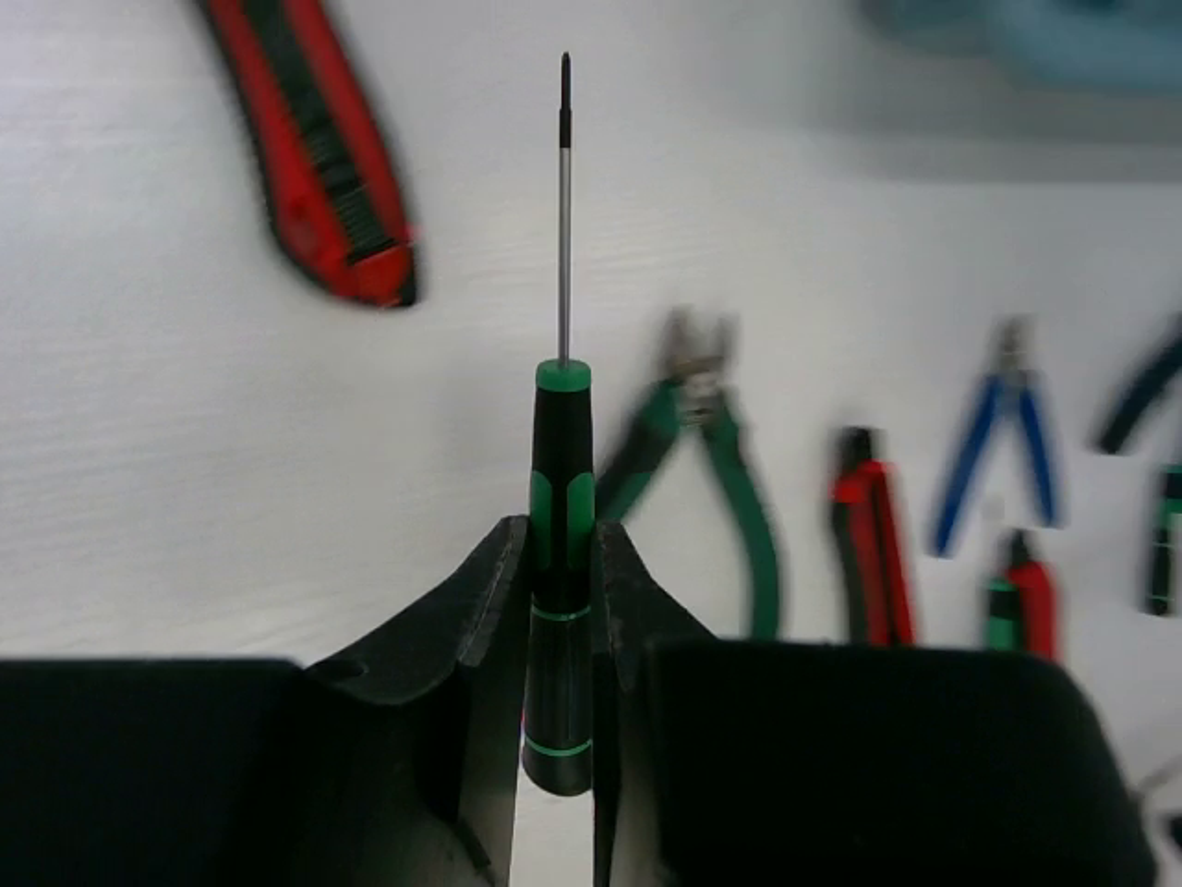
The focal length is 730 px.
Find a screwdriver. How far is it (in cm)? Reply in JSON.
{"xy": [556, 756], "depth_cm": 15.0}
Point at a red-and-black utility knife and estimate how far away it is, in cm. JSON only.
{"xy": [329, 183], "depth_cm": 18.9}
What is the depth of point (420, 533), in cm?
23.7
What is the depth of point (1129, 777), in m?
0.50
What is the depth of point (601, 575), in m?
0.11
